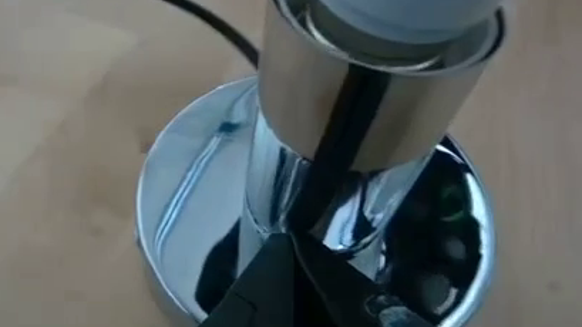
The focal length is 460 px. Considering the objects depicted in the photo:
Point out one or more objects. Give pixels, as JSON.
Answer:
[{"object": "shiny metal socket", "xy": [380, 115]}]

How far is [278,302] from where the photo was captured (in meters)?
0.071

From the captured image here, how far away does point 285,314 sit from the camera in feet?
0.221

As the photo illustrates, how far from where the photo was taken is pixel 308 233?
104 millimetres

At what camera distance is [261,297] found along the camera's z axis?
0.235 feet

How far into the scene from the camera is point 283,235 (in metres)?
0.103
